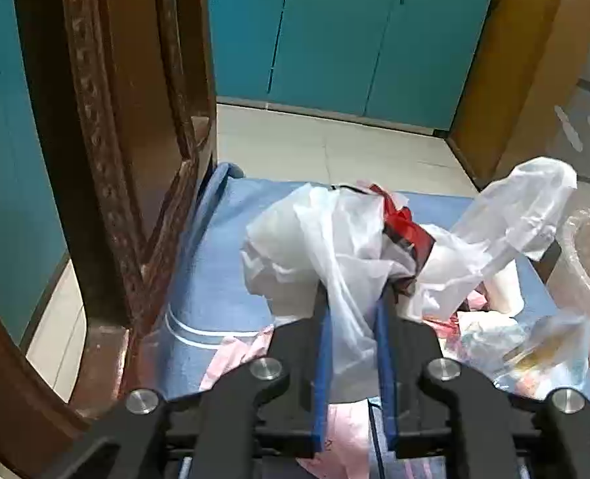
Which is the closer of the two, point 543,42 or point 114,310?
Point 114,310.
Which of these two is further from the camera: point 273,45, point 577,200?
Point 273,45.
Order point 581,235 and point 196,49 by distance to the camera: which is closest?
Point 196,49.
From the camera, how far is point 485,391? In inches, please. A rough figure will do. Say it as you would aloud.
Three inches.
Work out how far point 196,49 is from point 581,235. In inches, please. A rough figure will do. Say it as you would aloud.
Twenty-one inches.
